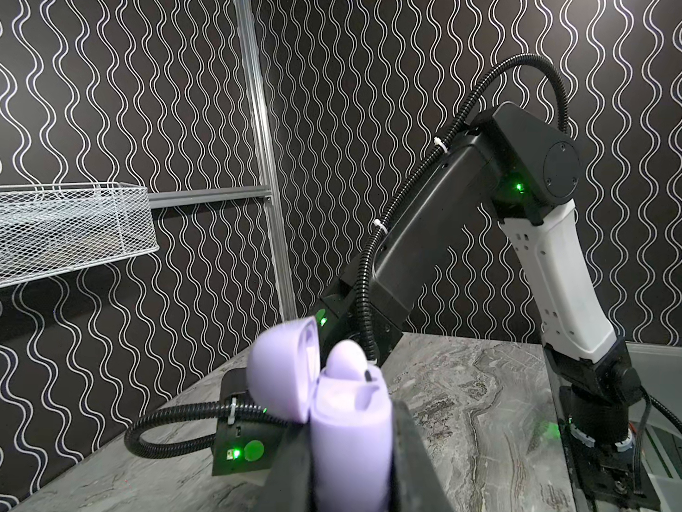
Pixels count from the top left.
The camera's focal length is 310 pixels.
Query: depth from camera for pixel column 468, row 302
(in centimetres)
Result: 77.1 centimetres
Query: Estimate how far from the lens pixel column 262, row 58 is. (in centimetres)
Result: 92.4 centimetres
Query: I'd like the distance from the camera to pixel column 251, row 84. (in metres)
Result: 0.932 metres
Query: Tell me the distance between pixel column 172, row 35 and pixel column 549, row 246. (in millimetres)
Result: 898 millimetres
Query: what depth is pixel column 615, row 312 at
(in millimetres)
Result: 624 millimetres
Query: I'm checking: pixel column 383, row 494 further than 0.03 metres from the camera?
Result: Yes
